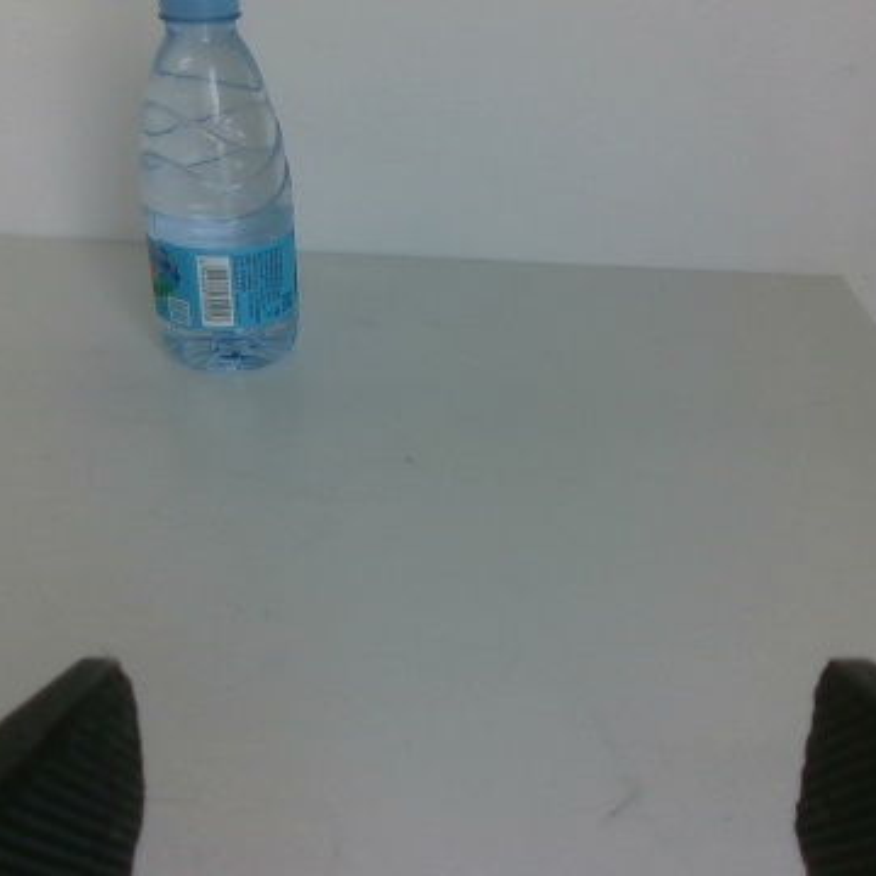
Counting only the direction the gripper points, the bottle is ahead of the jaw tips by 384 millimetres.
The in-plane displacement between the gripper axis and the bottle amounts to 96 millimetres to the left and 28 millimetres up.
